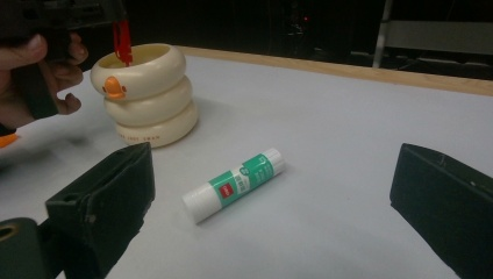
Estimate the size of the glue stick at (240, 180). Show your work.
Real size ~ 9.4 cm
Edges: (188, 210), (281, 157)
Size in pixels = sqrt((281 - 188)**2 + (210 - 157)**2) = 107 px
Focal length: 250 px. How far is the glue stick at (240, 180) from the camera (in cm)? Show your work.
Distance = focal length * real size / size in pixels = 250 * 9.4 / 107 = 22.0 cm
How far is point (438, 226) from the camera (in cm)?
7.1
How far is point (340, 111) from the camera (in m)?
0.321
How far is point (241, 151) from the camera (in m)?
0.279
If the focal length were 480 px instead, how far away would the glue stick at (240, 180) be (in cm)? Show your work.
Distance = focal length * real size / size in pixels = 480 * 9.4 / 107 = 42.2 cm
